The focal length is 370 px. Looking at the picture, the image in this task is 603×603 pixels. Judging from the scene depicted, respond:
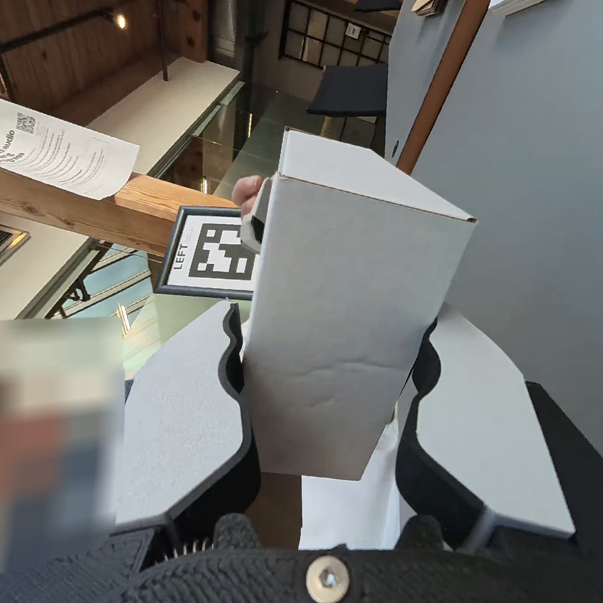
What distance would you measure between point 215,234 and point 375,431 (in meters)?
0.854

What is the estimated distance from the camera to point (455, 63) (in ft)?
1.852

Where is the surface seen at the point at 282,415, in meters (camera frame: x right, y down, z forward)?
(-0.006, 0.039, 0.121)

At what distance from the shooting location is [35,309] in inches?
99.14

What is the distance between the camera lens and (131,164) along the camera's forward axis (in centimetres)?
118.7

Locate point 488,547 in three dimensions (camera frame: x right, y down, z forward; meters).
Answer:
(0.032, 0.043, 0.058)

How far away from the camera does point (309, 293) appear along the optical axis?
0.101 meters

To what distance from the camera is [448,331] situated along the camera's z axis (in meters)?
0.104

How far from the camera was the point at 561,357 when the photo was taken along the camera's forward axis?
0.635ft

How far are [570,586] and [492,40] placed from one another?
569 millimetres

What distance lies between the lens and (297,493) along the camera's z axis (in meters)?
0.160

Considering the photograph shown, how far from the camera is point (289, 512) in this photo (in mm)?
157

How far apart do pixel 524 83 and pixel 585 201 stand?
0.187 meters

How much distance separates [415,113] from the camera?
652mm

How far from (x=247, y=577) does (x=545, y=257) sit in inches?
10.18

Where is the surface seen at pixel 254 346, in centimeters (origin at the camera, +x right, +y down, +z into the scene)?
(-1.3, 1.4, 10.8)
